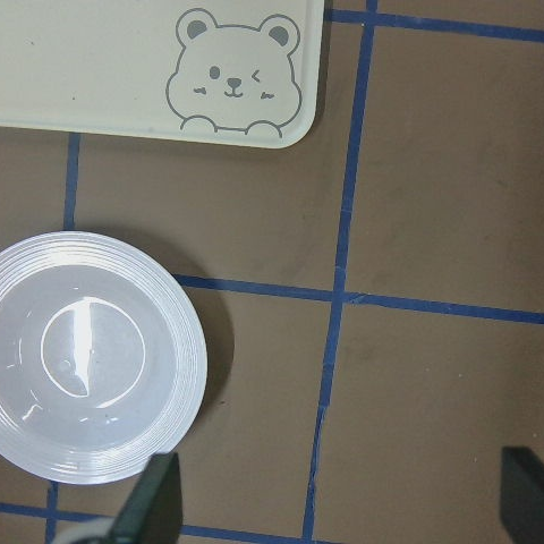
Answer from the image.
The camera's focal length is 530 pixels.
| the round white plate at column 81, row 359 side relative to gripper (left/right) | Left |
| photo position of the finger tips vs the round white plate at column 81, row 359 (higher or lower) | Lower |
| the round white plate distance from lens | 48 cm |
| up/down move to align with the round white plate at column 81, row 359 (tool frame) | Down: 6 cm |
